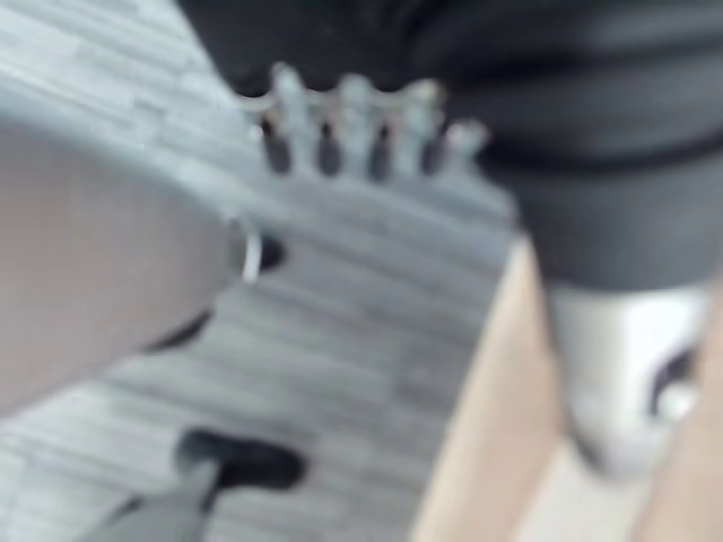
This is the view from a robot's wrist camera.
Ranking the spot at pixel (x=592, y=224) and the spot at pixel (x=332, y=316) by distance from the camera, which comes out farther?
The spot at pixel (x=332, y=316)
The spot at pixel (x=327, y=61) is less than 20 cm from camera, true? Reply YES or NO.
YES
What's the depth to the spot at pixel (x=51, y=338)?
10.2 cm
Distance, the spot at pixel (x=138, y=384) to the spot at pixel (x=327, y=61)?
57.1 cm
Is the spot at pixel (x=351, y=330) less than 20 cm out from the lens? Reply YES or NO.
NO
